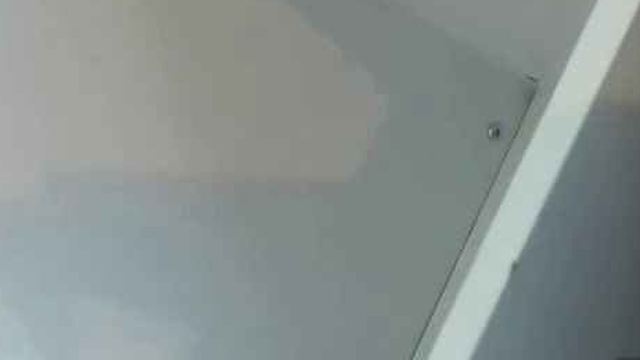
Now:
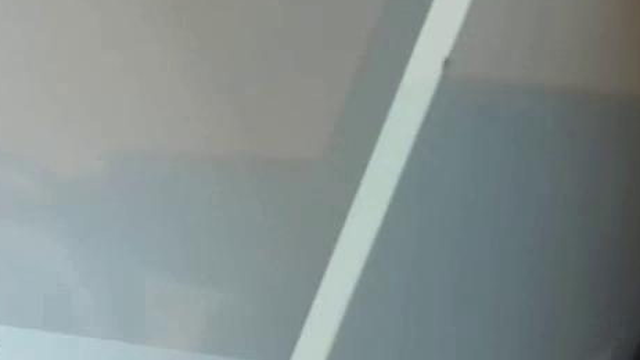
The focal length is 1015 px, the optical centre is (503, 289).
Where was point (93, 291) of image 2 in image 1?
out of view
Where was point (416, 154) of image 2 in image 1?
[481, 353]
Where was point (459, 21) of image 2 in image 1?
[531, 228]
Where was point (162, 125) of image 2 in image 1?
[168, 221]
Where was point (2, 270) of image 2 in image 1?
out of view
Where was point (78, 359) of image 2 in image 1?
out of view
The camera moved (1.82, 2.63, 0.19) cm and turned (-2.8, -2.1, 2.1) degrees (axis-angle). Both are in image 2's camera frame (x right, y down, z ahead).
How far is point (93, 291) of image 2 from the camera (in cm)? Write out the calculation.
Same point in image 1: out of view, so can't triangulate
Depth by eye: about 45.9 cm
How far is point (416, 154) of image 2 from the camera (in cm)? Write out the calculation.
Same point in image 1: (481, 353)
Lens distortion: small
With the camera's turn undone = (481, 353) rotated by (2.8, 2.1, -2.1) degrees = (520, 303)
Shift in y = 303 - 154 = 149 px
Pixels from centre = 303 - 289 = 14 px
Depth = (focal length * move down - pixels from centre * move ahead) / shift = (1015 * 2.63 - 14 * 0.19) / 149 = (2669.45 - 2.66) / 149 = 2666.79 / 149 = 17.9 cm
